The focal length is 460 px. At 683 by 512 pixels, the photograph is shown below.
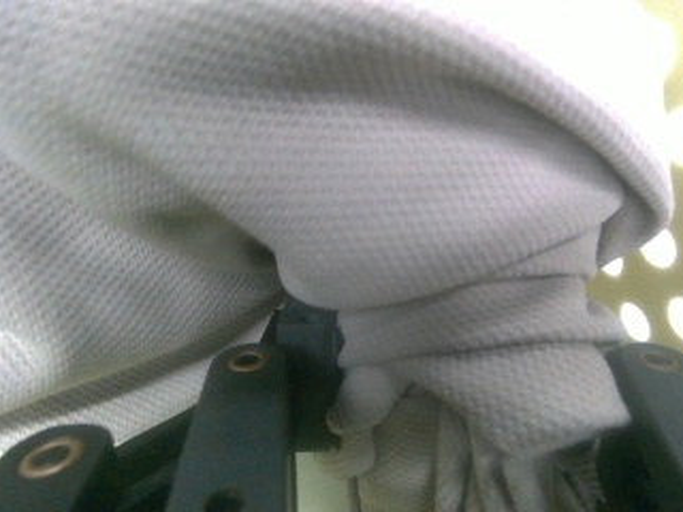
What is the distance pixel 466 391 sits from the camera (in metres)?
0.06

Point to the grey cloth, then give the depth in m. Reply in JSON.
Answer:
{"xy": [378, 201], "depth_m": 0.059}

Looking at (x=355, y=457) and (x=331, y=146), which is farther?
(x=355, y=457)

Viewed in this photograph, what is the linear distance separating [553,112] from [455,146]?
0.53 inches

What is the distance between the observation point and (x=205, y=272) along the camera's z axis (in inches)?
3.21

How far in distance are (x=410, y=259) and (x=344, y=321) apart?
0.02 meters

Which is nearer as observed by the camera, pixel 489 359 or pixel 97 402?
pixel 489 359

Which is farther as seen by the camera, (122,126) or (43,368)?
(43,368)

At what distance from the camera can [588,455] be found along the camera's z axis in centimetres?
6.4

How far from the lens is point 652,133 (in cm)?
6.6

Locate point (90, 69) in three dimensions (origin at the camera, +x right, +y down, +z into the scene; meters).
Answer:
(-0.028, -0.021, 0.054)

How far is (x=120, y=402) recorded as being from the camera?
0.09 metres

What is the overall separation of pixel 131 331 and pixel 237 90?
48 mm

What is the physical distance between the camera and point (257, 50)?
0.173 ft

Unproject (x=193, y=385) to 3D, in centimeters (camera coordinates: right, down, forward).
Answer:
(-2.8, 2.5, 9.2)

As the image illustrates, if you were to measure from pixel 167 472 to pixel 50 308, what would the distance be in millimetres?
33

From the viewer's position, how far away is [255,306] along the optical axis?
8.8 cm

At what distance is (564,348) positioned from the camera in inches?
2.49
